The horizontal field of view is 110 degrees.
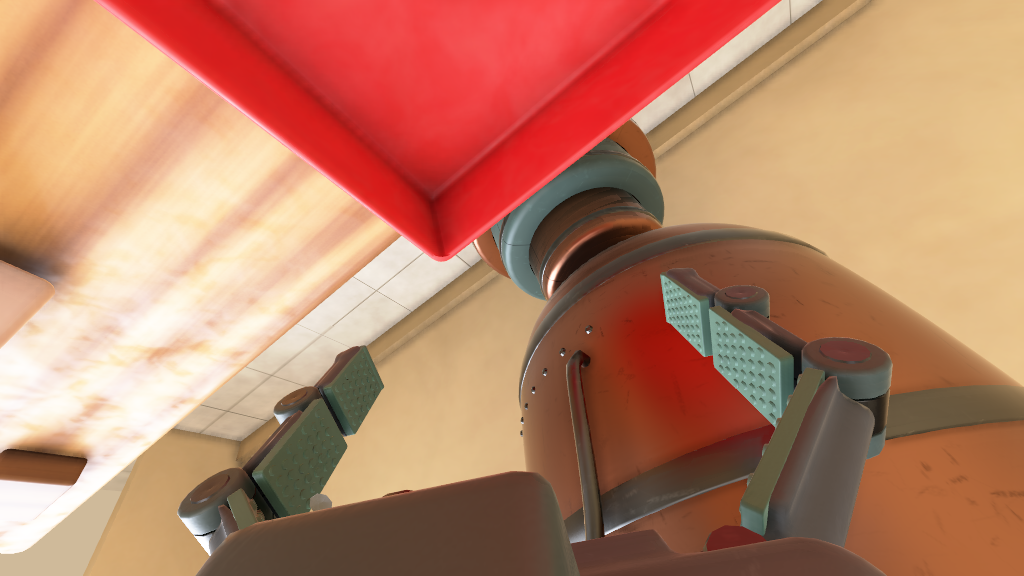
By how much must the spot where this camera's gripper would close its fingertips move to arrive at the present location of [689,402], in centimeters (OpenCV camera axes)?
(10.6, 4.8, 4.9)

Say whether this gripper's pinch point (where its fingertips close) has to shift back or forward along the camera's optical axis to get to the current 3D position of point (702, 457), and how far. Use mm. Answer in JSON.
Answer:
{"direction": "forward", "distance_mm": 27}

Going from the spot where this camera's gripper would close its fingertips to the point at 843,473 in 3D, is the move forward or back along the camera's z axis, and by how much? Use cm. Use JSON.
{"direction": "back", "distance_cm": 10.2}

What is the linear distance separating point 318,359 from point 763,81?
5.818 feet

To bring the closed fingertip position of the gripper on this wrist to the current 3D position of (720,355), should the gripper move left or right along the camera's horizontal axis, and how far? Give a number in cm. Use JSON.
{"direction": "right", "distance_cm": 6.9}

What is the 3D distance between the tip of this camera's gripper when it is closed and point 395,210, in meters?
0.136

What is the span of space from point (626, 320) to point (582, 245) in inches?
9.29

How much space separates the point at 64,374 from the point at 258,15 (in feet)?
1.331

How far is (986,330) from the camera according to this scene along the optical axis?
0.555 m

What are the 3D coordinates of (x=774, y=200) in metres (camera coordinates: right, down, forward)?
(0.606, -0.202, 0.844)

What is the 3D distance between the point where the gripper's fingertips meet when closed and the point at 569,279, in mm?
217

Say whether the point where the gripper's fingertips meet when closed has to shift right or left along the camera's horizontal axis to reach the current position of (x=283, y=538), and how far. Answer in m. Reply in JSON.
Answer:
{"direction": "left", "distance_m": 0.020}

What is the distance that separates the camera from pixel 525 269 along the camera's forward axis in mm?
632

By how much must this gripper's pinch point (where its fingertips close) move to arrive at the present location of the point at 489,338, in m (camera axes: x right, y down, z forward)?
(-0.072, 0.138, 0.977)

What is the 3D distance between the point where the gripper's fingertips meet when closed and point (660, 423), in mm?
121

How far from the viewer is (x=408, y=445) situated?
112.0 centimetres

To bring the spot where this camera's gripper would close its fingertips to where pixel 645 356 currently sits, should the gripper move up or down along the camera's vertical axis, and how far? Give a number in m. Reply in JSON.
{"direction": "down", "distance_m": 0.027}

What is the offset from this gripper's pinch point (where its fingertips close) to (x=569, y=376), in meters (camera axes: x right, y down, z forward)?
(0.041, 0.044, 0.096)

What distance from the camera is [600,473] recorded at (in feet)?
0.786

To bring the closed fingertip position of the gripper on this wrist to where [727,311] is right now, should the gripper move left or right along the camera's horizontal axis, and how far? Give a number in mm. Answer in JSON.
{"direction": "right", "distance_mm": 68}
